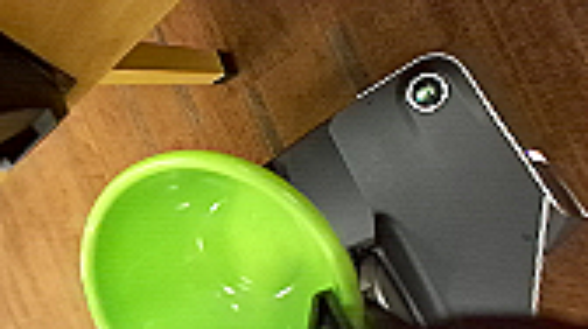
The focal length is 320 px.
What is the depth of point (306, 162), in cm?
66.7
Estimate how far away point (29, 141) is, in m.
0.23
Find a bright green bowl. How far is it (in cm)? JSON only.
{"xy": [211, 250], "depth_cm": 17.0}
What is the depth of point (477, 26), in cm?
66.3
